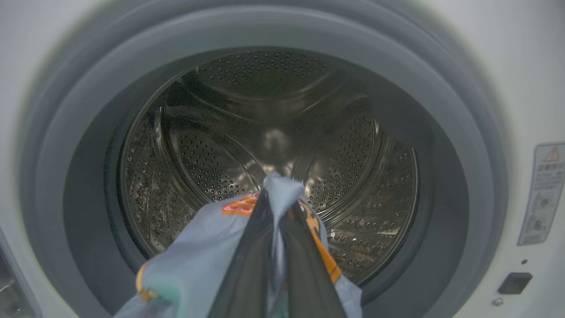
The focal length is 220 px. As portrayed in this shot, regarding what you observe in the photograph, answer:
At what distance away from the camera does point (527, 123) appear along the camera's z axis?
0.113m

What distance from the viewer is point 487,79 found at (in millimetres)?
106

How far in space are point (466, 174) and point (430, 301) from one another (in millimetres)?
104

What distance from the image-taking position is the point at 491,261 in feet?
0.489

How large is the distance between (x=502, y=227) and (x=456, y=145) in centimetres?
8.0

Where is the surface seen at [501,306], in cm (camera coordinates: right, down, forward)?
(17.4, 12.1, 16.2)

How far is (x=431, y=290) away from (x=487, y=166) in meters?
0.102

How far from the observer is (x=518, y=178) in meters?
0.126

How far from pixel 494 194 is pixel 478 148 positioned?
3.7 cm

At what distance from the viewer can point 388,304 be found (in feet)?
0.615

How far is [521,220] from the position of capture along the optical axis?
0.138m

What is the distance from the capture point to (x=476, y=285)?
0.153 metres

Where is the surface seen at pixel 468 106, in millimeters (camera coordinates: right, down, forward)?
(94, -24, 107)

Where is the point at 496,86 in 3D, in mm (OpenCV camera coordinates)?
(108, -34, 106)

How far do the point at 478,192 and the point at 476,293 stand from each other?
0.313ft

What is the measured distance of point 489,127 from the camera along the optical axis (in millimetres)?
112

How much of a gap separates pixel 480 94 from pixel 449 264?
0.118m

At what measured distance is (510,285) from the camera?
156 mm
